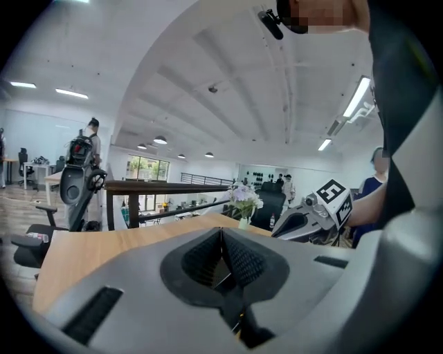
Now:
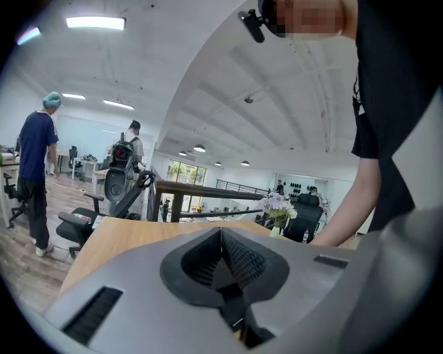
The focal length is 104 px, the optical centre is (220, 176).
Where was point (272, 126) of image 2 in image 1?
[235, 117]
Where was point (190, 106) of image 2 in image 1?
[150, 93]
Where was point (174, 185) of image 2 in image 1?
[126, 185]
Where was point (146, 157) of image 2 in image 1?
[102, 154]
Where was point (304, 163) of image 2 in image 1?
[266, 153]
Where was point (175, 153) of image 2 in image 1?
[134, 146]
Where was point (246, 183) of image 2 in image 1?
[211, 175]
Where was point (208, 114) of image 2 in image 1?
[170, 103]
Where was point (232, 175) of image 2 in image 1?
[197, 167]
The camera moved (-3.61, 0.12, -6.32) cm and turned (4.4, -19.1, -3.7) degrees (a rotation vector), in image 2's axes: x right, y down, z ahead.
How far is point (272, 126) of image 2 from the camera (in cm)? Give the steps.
Match in image 1: (235, 117)
Lens distortion: too large to triangulate
Estimated depth ≈ 373.9 cm
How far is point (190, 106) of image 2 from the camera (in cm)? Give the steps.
Match in image 1: (150, 93)
Lens distortion: too large to triangulate
Estimated depth ≈ 354.3 cm
